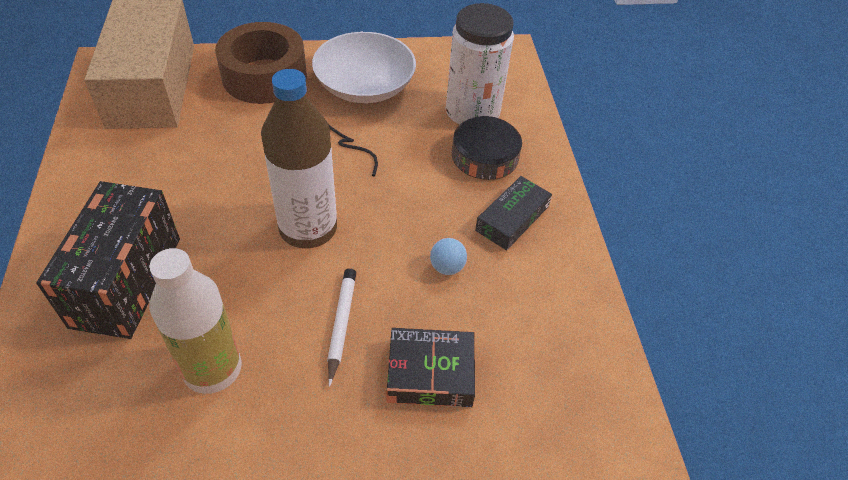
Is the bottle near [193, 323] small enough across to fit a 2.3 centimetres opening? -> No.
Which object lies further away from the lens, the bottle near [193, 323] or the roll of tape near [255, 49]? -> The roll of tape.
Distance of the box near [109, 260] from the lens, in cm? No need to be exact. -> 63 centimetres.
